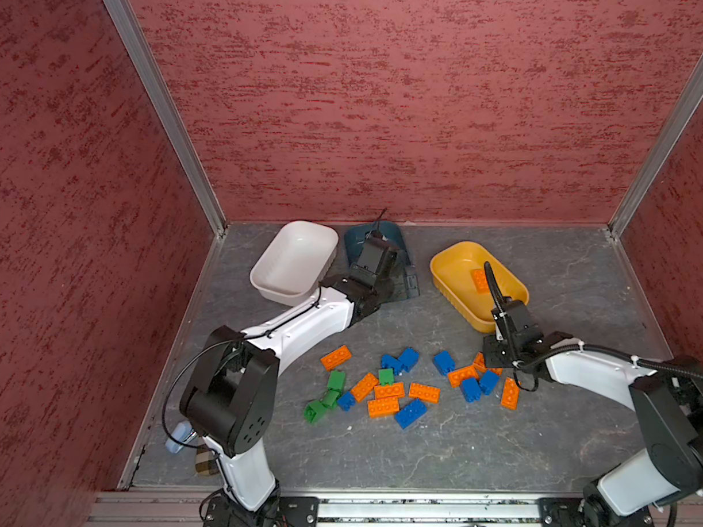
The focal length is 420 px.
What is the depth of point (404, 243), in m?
1.104
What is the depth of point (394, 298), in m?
0.837
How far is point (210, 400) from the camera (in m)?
0.494
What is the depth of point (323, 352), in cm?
97.9
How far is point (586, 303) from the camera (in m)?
1.067
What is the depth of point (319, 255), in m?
1.152
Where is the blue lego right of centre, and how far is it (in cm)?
(444, 360), 97.4 cm
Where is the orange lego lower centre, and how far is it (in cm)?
(376, 409), 87.3 cm
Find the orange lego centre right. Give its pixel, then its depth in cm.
(431, 395), 90.2 cm
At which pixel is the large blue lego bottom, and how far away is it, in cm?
(407, 417), 86.6 cm
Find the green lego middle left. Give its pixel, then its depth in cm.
(327, 400), 89.1 cm
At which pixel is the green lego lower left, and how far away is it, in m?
(314, 410), 0.863 m
